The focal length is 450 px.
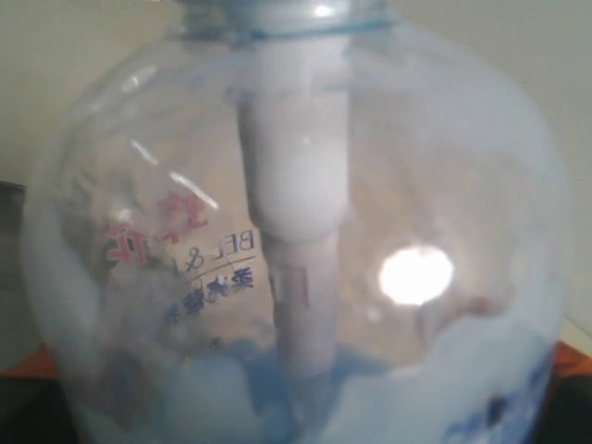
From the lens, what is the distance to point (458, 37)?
36.5cm

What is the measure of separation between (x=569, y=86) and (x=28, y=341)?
14.05 inches

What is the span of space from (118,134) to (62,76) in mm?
149

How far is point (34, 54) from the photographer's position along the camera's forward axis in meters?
0.42

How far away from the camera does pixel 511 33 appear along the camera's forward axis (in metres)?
0.34

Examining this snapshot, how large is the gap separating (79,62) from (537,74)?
1.285ft

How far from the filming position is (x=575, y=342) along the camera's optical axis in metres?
0.32

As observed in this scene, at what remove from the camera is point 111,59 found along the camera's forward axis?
1.495 feet

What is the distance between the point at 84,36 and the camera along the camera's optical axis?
0.48 meters

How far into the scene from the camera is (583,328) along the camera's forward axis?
335mm

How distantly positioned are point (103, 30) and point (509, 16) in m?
0.41

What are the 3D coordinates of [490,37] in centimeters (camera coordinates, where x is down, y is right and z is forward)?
(-12.6, 14.7, 34.6)

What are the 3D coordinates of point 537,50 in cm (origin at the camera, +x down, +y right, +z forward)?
(-10.8, 17.1, 32.4)

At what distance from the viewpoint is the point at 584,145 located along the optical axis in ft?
1.05

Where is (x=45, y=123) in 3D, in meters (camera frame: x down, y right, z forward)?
(-0.060, -0.184, 0.340)

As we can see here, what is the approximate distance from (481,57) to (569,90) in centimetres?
6.9

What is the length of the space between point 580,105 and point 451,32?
111 mm

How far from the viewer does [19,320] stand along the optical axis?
0.691 feet
